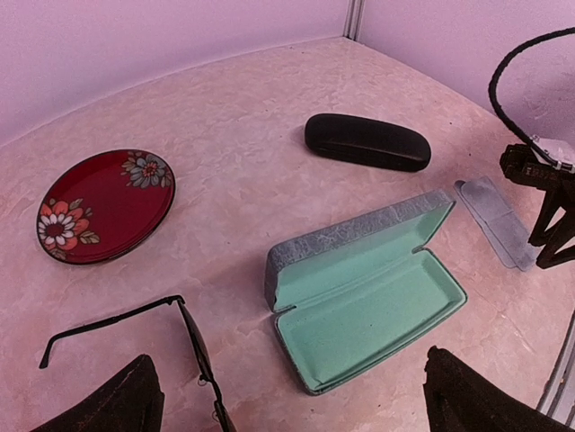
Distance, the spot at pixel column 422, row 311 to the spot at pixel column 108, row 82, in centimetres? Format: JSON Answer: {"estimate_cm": 59.0}
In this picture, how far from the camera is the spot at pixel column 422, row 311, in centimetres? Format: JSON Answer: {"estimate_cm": 24.9}
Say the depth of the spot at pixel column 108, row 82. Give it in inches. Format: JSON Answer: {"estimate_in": 18.6}
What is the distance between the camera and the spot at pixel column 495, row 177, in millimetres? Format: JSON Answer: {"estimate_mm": 389}
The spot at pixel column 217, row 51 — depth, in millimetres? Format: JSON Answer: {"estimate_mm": 586}
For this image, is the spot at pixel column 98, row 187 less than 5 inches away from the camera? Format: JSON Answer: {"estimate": false}
